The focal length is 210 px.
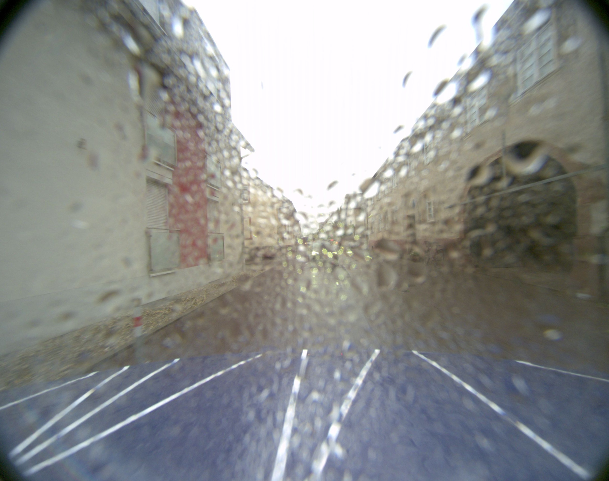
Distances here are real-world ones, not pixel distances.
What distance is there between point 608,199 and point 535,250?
211 inches

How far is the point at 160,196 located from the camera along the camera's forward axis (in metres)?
5.82

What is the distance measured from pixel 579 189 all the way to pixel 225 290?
9312mm

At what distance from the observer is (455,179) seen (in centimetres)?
847

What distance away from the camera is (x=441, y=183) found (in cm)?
951

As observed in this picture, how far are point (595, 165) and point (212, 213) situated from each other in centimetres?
1019

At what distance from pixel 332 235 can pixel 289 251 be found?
33327mm

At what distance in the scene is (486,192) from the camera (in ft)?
25.9

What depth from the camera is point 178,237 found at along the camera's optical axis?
245 inches

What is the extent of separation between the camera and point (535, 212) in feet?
26.8

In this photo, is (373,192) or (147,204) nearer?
(147,204)

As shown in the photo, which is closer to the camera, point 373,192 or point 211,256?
point 211,256

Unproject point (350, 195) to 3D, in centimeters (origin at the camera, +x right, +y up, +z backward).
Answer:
(816, 865, -3866)

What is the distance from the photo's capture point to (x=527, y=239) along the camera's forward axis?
8.22m

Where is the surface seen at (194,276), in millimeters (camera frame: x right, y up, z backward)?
(-3586, -1086, -6898)

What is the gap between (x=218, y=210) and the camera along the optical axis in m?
8.56

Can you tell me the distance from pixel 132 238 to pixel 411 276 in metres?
8.89

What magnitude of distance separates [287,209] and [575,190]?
1968 cm

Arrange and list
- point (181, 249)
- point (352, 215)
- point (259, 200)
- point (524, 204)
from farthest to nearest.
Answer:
1. point (352, 215)
2. point (259, 200)
3. point (524, 204)
4. point (181, 249)

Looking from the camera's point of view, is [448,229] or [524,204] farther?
[448,229]

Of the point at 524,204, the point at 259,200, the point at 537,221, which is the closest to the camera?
the point at 524,204

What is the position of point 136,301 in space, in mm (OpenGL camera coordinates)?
(-3816, -1325, -4833)

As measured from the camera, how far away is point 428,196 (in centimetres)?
1095
